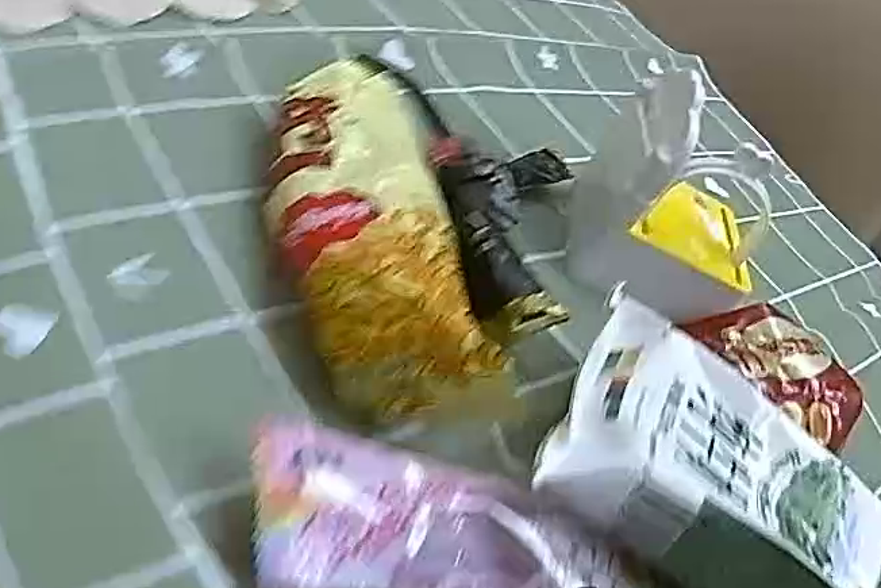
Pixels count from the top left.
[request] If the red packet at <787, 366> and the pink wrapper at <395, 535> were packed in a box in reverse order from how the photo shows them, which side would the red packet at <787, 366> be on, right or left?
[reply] left
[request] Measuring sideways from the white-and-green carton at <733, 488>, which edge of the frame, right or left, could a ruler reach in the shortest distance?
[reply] right
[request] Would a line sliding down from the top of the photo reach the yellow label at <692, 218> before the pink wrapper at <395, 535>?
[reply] yes
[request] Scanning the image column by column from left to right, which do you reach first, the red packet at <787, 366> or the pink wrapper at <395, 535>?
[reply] the pink wrapper
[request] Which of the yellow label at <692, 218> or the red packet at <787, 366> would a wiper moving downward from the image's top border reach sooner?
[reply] the yellow label
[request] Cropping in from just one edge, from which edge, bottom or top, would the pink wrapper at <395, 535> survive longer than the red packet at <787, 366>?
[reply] top
